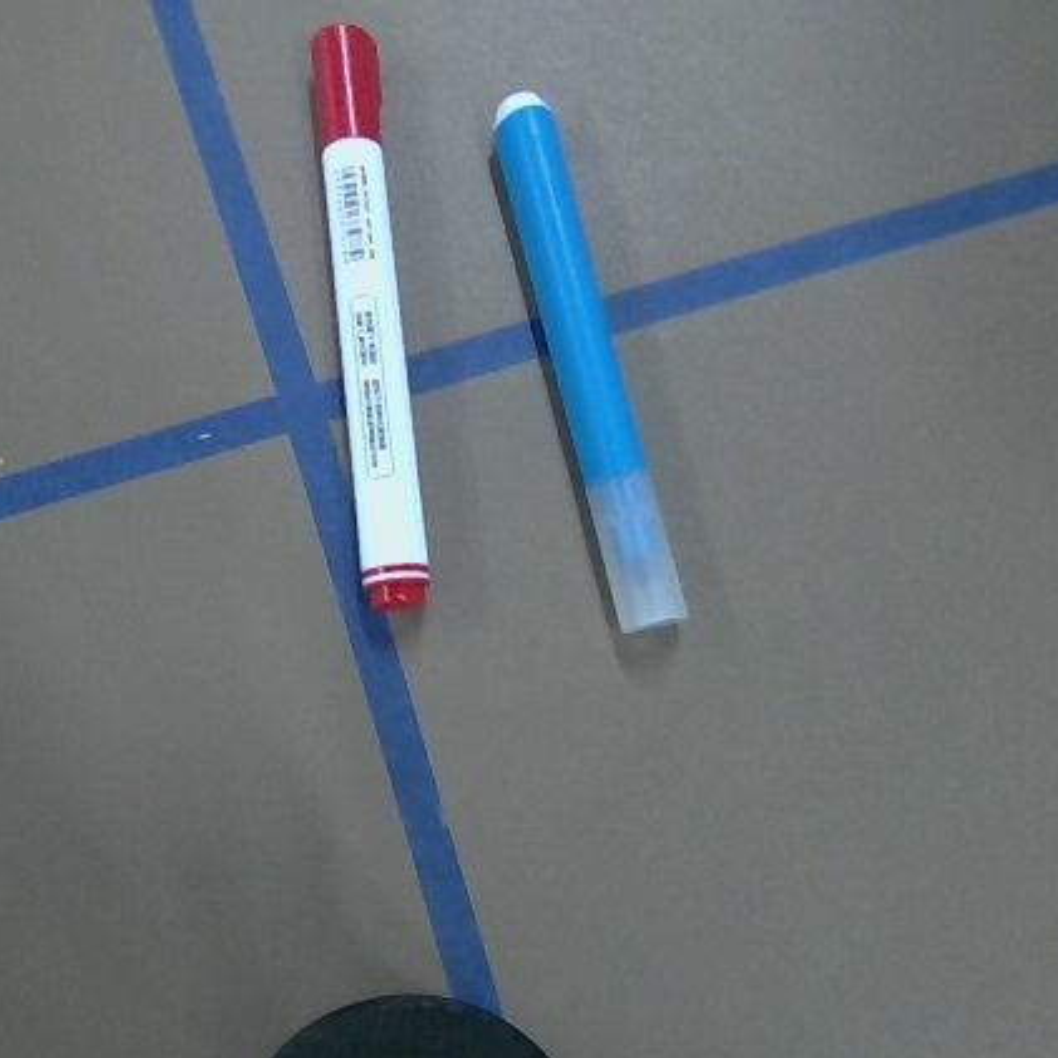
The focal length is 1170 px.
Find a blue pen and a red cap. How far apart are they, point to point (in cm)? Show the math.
Blue pen: pixel (644, 584), depth: about 26.5 cm
Red cap: pixel (343, 49), depth: about 28.6 cm
Offset across the image: about 14.9 cm
Depth offset = 28.6 - 26.5 = 2.1 cm
Distance = sqrt(offset across the image^2 + depth offset^2) = sqrt(14.9^2 + 2.1^2) = 15.0 cm
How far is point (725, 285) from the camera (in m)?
0.287
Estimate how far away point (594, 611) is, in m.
0.275
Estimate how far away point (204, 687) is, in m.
0.274
